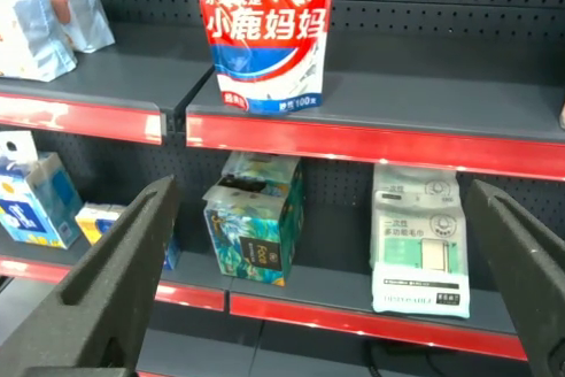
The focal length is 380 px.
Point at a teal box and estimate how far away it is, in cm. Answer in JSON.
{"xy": [25, 190], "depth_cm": 68.3}
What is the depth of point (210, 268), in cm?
75.2
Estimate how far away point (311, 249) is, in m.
0.797
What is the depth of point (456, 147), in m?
0.423
